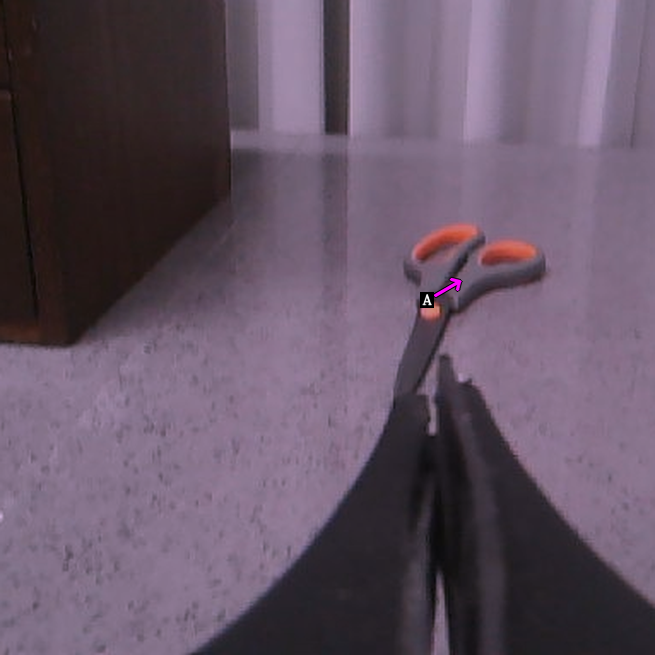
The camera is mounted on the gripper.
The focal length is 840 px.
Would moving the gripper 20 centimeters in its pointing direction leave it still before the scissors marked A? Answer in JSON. {"result": true}
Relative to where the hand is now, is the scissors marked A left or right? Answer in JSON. {"result": "right"}
